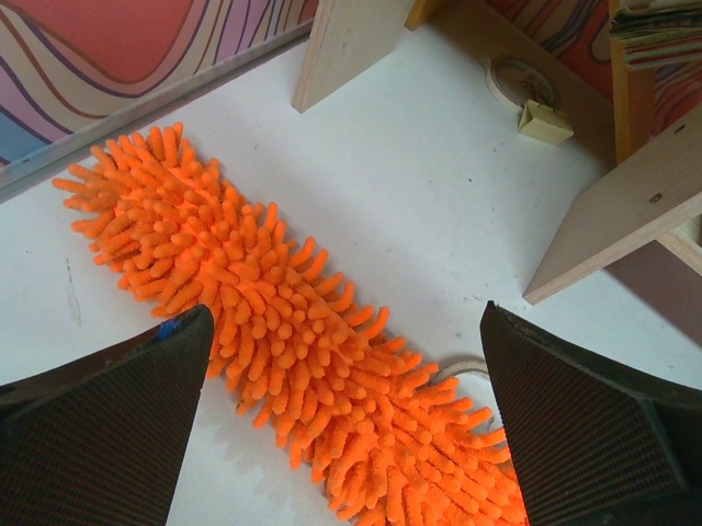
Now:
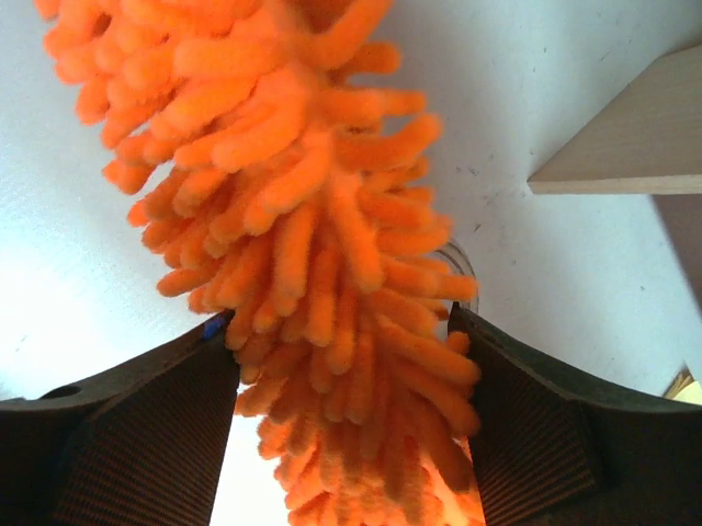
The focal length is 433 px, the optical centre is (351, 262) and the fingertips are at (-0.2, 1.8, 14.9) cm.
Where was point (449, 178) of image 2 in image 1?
[460, 305]
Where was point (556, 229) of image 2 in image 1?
[565, 328]
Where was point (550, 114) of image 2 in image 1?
[517, 247]
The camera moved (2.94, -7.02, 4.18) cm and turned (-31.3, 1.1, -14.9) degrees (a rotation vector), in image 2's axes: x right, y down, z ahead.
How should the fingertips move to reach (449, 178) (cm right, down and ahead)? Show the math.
Match in image 1: (460, 305)
Lens distortion: small
Corrected for the turn = (460, 305) rotated by (31.3, -1.1, 14.9) degrees = (477, 87)
Parallax in y = 87 − 178 = -91 px
Pixels from centre = 87 − 262 = -175 px
Depth = (focal length × move down − pixels from centre × move ahead) ÷ parallax = (433 × (-7.02) − (-175) × 4.18) ÷ (-91) = (-3039.66 − (-731.5)) ÷ (-91) = -2308.16 ÷ (-91) = 25.4 cm
Right of the camera = (x − centre x) × depth ÷ focal length = (449 − 351) × 25.4 ÷ 433 = 5.7 cm
Down from the camera = (y − centre y) × depth ÷ focal length = (178 − 262) × 25.4 ÷ 433 = -4.9 cm
Offset = (right, down, depth) − fingertips = (5.7, -4.9, 25.4) − (-0.2, 1.8, 14.9) = (5.9, -6.7, 10.5) cm
Between the fingers? no
